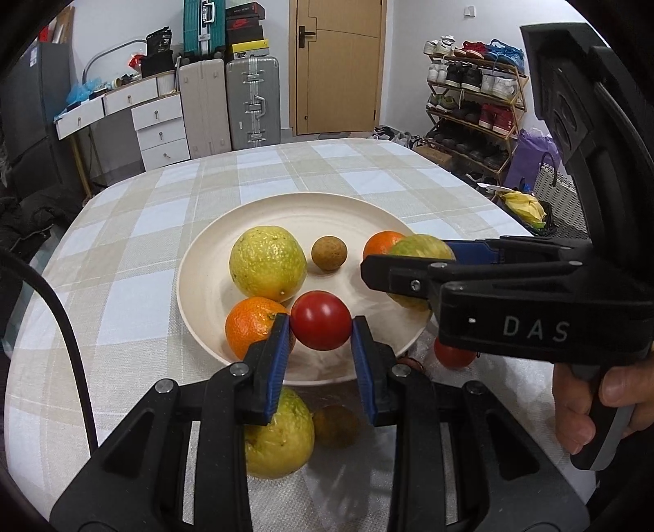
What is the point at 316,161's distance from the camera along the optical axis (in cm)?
47.6

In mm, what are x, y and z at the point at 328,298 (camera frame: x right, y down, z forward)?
(4, 20, 120)

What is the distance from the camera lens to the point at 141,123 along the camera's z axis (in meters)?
1.304

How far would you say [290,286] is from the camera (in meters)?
0.176

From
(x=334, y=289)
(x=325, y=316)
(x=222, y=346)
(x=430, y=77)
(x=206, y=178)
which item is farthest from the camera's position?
(x=430, y=77)

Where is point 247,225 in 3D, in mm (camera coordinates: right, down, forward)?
(-83, -36, 277)

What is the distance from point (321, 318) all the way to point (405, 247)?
5.4 cm

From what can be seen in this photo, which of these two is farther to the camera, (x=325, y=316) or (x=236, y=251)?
(x=236, y=251)

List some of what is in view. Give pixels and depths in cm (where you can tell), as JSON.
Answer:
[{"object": "small brown fruit", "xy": [329, 254], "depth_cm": 22.6}, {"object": "black cable", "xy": [61, 327]}, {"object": "cream plate", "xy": [294, 208], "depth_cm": 29.6}, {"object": "red tomato", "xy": [321, 325], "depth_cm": 11.2}, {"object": "yellow fruit", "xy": [268, 262], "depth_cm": 16.8}]

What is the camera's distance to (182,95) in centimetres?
130.6

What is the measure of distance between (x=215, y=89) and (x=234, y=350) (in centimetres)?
188.3

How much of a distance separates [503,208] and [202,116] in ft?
6.324

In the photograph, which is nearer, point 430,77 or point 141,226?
point 141,226

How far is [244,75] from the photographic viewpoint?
4.486 ft

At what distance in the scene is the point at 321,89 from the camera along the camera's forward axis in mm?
2117

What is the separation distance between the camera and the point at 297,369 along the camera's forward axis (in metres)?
0.162

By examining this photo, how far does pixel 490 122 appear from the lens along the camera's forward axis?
1.250m

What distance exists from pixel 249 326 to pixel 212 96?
188.1cm
